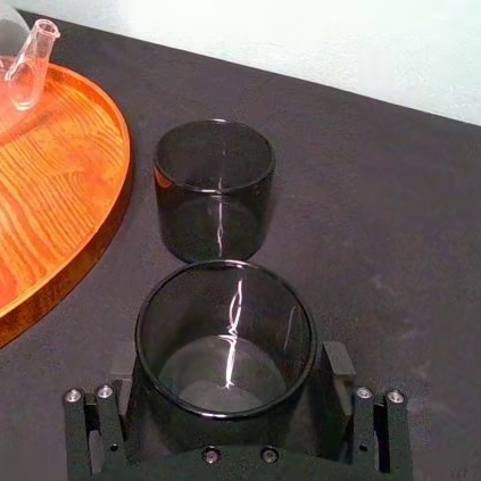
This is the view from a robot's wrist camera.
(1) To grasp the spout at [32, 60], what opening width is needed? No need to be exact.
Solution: 2 cm
